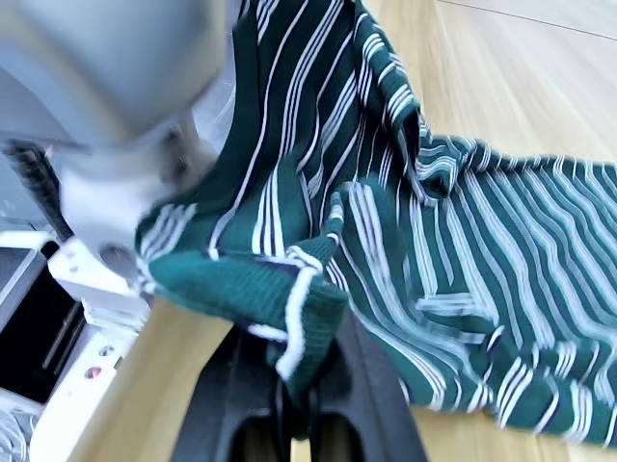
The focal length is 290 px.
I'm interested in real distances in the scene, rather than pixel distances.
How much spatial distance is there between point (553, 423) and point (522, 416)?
0.017m

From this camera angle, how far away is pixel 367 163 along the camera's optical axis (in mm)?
247

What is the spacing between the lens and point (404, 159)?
0.250 m

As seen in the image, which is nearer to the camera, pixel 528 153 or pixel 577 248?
pixel 577 248

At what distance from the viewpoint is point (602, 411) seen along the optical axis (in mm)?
163

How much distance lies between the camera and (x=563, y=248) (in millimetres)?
228

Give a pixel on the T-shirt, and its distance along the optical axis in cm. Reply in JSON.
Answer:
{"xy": [290, 308], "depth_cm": 5.9}

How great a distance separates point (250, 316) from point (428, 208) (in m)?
0.222

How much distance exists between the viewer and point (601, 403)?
16.5 cm

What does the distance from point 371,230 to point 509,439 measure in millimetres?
146

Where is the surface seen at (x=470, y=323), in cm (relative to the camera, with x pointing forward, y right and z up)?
(18.2, 10.1, -4.7)

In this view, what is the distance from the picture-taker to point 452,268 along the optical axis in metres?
0.210

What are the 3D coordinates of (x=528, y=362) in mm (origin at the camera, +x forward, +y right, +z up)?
(172, 130, -67)

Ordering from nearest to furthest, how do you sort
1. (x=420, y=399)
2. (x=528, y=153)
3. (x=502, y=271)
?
1. (x=420, y=399)
2. (x=502, y=271)
3. (x=528, y=153)

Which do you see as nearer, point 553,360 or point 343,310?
point 343,310

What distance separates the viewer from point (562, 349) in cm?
17.6

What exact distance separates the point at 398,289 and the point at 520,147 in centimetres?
28.0

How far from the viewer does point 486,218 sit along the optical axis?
0.242m
